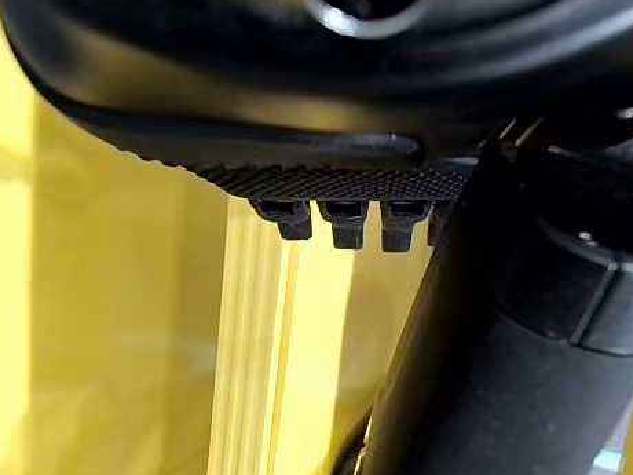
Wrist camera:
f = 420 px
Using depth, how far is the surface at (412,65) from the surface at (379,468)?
Approximately 3.2 inches

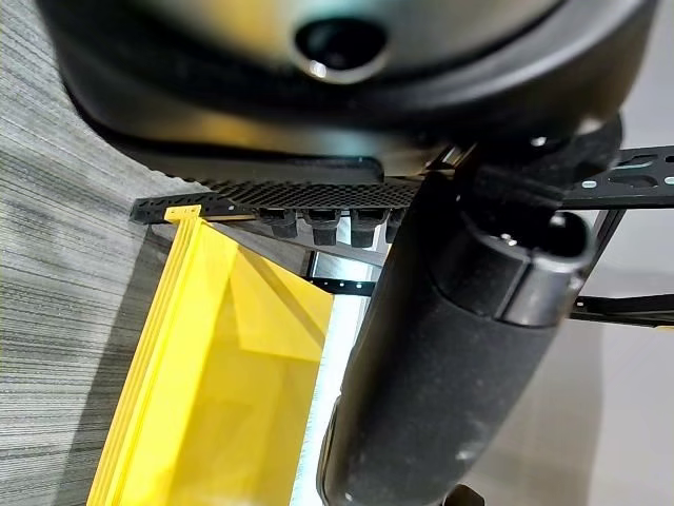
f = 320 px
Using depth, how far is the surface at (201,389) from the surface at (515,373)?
Approximately 22.8 inches

